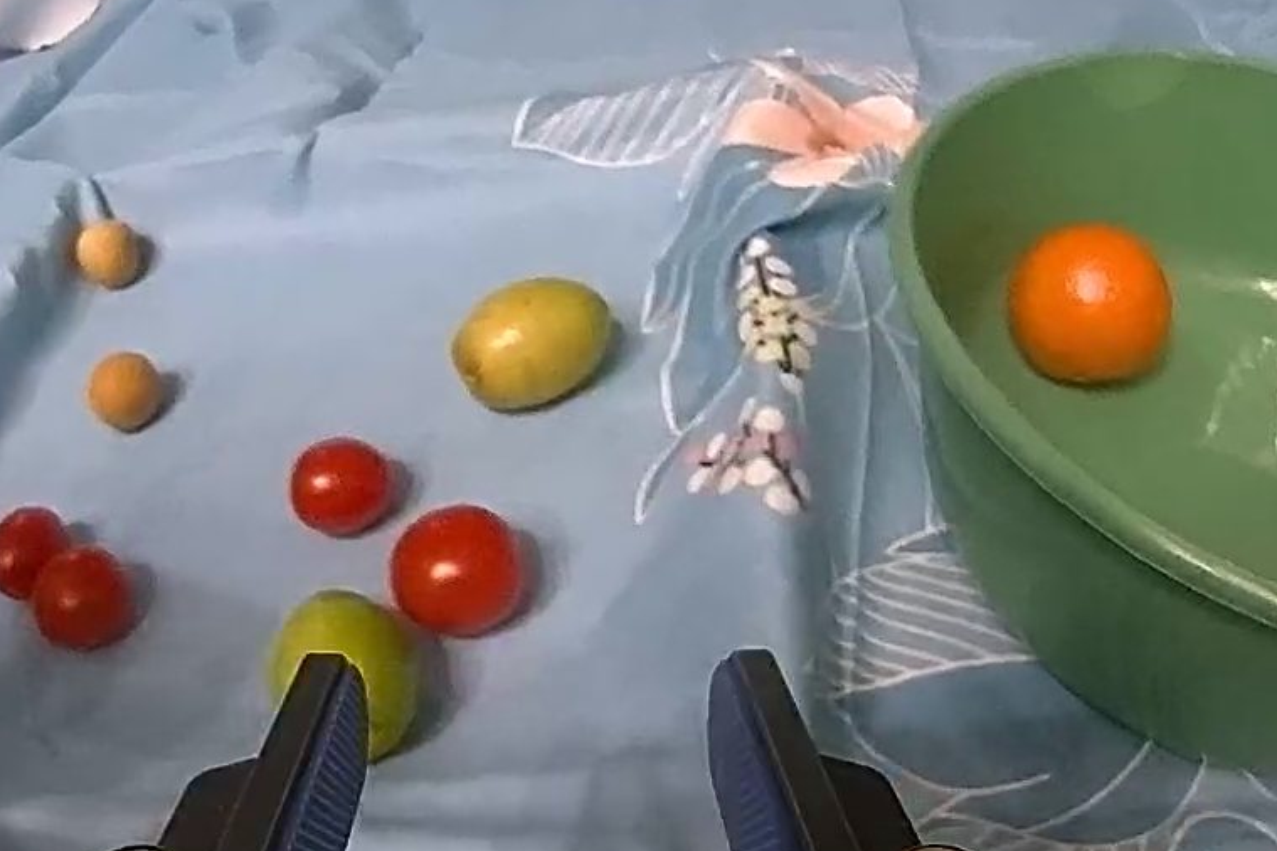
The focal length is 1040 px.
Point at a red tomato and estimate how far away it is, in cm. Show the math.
Position in the image: (453, 560)
Endpoints: (391, 570), (525, 570)
Span in pixels = 525 - 391 = 134 px
True span ≈ 3.2 cm
Distance from the camera = focal length * true span / span in pixels = 1040 * 3.2 / 134 = 24.8 cm
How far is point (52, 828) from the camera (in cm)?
21.3
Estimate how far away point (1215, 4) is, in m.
0.388
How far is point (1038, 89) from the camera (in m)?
0.249
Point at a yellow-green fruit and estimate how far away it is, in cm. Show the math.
Position in the image: (529, 340)
Endpoints: (460, 378), (606, 305)
Span in pixels = sqrt((606 - 460)^2 + (378 - 305)^2) = 163 px
True span ≈ 4.6 cm
Distance from the camera = focal length * true span / span in pixels = 1040 * 4.6 / 163 = 29.3 cm
